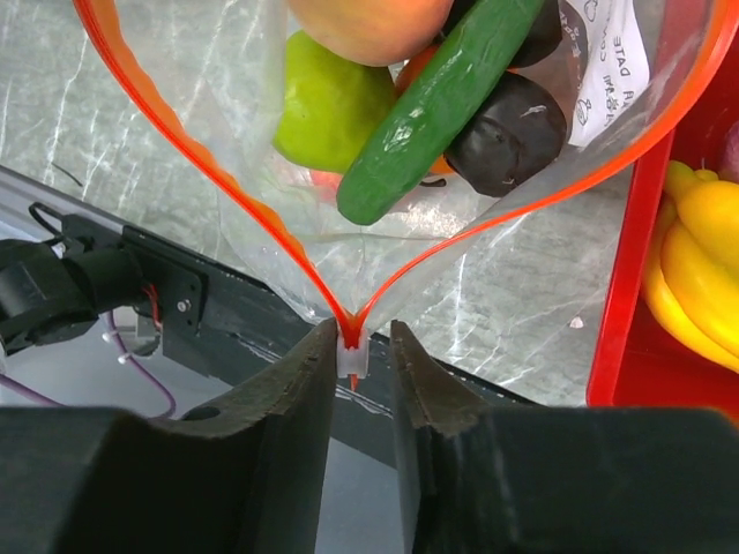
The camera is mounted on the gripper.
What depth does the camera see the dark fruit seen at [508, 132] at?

About 7.3in.

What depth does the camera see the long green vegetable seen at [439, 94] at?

About 6.9in.

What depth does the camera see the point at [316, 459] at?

About 4.2in.

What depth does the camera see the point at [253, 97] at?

About 14.7in.

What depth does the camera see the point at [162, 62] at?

About 15.7in.

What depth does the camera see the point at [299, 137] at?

About 8.4in.

